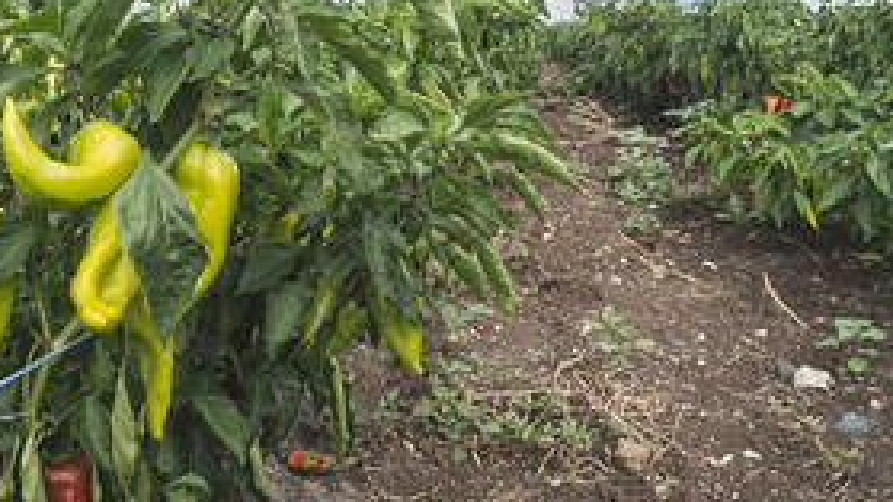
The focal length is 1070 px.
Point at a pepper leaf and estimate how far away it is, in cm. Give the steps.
Pixel: (161, 241)
Edge pixels: (142, 158), (174, 327)
Apparent size = sqrt((174 - 142)^2 + (327 - 158)^2) = 172 px
Physical size: about 9.2 cm
Distance from the camera = focal length * physical size / apparent size = 1070 * 9.2 / 172 = 57.2 cm
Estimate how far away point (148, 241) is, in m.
0.557
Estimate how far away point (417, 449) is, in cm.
123.2
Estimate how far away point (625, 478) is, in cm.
117.7
